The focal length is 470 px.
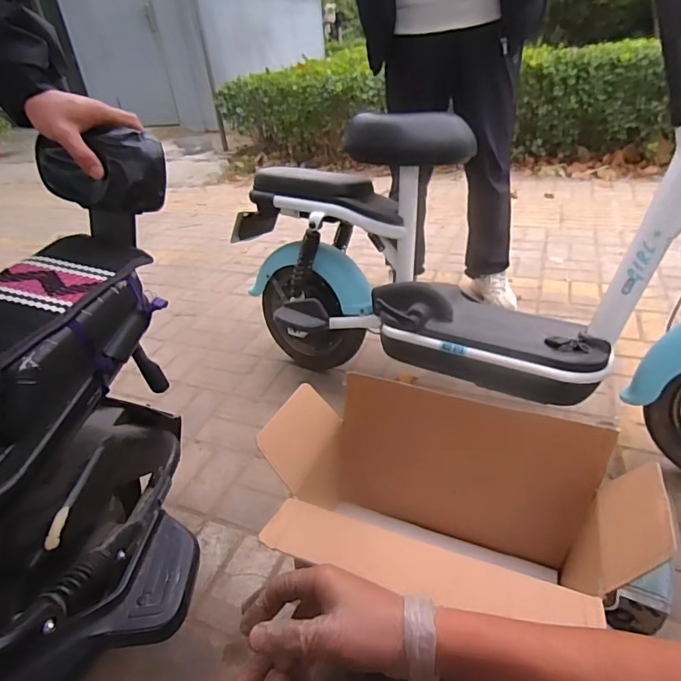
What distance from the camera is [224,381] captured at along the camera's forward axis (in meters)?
1.42

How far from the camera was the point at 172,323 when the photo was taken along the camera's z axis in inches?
67.85

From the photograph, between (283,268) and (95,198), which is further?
(283,268)

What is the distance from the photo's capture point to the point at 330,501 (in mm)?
813

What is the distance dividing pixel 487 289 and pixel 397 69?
2.400ft

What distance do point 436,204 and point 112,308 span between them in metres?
2.44

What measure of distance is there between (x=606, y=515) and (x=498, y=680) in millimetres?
388

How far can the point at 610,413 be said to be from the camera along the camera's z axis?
3.898ft

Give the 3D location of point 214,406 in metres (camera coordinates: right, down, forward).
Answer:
(-0.363, 0.191, 1.312)

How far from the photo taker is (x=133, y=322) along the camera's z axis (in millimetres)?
632

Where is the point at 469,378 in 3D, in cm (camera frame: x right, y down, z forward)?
(30.6, 9.5, 113.6)

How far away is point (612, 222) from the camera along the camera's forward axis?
2286mm

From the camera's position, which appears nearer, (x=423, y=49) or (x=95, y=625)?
(x=95, y=625)

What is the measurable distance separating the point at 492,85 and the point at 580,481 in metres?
1.07

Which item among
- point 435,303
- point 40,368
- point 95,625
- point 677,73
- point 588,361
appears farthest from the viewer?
point 435,303

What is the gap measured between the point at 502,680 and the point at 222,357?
1347 mm

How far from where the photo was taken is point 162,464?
2.637 ft

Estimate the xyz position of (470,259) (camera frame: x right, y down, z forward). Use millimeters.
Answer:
(440, -272, 1651)

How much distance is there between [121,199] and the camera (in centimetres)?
64.3

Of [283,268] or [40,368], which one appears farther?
[283,268]

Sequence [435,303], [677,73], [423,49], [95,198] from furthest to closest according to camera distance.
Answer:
[423,49], [435,303], [677,73], [95,198]

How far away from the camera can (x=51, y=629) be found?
470 millimetres

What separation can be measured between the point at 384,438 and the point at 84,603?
495 mm
